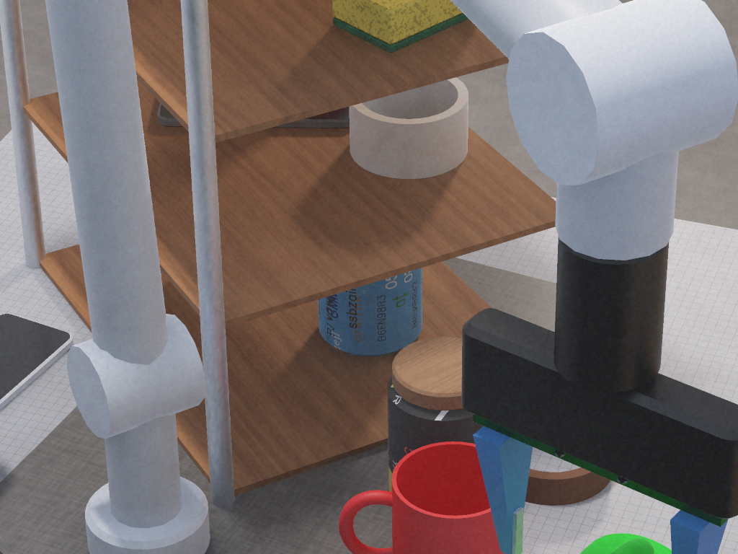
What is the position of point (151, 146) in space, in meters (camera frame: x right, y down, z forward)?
(-0.170, -0.102, 1.860)

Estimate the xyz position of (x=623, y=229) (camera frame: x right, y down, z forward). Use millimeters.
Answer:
(107, -20, 1004)

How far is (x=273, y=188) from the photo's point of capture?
71.05 inches

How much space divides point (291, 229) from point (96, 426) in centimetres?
23.9

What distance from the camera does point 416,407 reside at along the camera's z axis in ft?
5.450

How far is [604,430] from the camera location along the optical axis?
107.5 cm

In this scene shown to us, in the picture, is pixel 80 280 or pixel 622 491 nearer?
pixel 622 491

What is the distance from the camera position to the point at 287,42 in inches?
66.28

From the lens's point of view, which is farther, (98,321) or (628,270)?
(98,321)

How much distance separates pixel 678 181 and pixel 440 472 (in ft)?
6.038

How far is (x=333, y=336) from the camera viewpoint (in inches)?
73.73

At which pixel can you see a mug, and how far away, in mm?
[434, 490], 1666 mm

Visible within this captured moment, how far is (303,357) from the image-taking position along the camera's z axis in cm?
187.6

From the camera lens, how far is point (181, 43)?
5.527 feet

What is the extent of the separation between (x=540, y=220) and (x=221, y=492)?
30.9 cm

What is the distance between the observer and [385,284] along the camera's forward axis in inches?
72.19

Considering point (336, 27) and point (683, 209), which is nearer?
point (336, 27)

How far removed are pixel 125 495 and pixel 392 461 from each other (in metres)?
0.196
